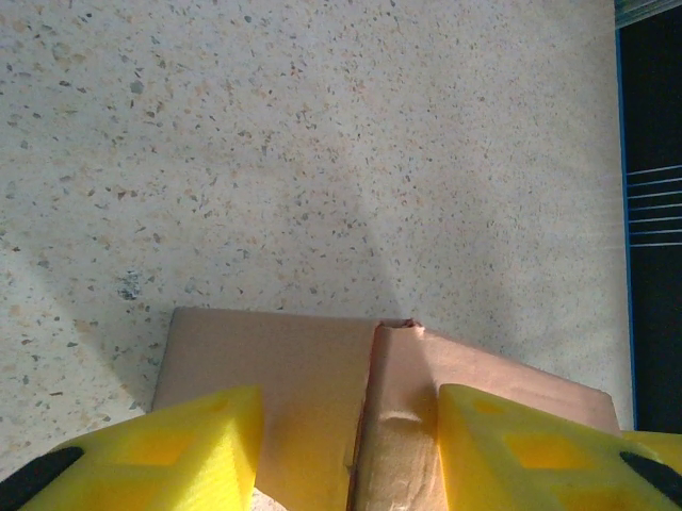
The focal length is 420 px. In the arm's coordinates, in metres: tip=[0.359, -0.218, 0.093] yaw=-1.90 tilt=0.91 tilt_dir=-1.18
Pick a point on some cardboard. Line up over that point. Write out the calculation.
Cardboard: at (335, 446)
Where the gripper would land: (346, 407)
Offset right in the picture ~ -0.010 m
Offset up in the picture ~ -0.005 m
Picture right, in the arm's axes = (cos(yaw), sin(yaw)) = (cos(-1.90), sin(-1.90)) = (-0.323, -0.946)
Picture up, in the arm's axes = (-sin(yaw), cos(yaw)) = (0.946, -0.323)
Move = offset right * picture right + offset up * picture up = -0.010 * (-0.323, -0.946) + (-0.005) * (0.946, -0.323) = (-0.001, 0.011) m
Goal = tip + move = (0.359, -0.218) + (-0.001, 0.011) = (0.358, -0.207) m
Length of the move = sqrt((-0.001)**2 + 0.011**2) = 0.011 m
Already lined up (within 0.02 m)? 0.011 < 0.02, so yes
